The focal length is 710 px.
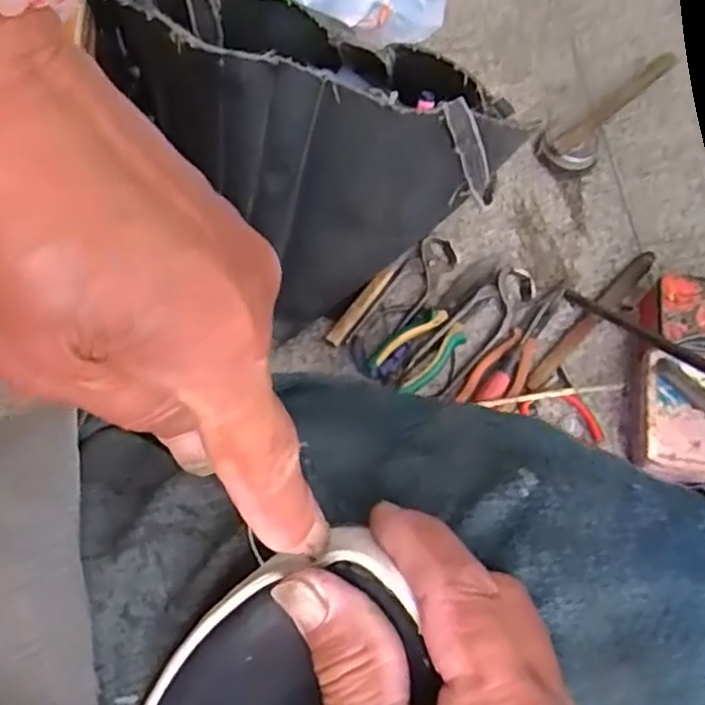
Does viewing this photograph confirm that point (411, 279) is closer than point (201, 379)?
No

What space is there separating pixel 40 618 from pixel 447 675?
14.1cm

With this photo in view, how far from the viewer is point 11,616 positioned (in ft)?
0.78

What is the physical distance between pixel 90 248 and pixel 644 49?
95.1 cm

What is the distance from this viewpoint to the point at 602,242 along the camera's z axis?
81.8 cm

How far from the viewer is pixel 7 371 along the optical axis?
0.15 m

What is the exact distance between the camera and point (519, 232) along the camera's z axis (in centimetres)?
82.0

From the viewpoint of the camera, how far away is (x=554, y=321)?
776 mm

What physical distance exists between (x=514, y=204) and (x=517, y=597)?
0.69 metres

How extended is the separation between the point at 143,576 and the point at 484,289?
0.58m

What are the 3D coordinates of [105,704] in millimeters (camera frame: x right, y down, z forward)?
(-79, 113, 230)

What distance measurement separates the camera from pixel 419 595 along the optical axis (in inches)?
7.49

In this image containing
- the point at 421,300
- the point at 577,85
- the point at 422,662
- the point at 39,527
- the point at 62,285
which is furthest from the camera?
the point at 577,85

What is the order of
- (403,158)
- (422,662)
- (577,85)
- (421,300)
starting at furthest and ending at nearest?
1. (577,85)
2. (421,300)
3. (403,158)
4. (422,662)

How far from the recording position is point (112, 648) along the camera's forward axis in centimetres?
23.5

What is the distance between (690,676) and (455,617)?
0.09 meters

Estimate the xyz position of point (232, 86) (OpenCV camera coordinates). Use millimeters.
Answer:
(-98, -219, 588)

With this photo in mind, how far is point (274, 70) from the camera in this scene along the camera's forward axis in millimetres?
580

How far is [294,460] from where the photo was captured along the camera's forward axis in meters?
0.18

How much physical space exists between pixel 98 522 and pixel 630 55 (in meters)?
0.91

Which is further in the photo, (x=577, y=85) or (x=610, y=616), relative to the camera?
(x=577, y=85)

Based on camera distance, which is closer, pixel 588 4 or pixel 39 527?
pixel 39 527

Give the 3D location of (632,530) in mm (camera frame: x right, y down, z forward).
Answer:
(90, 57, 230)
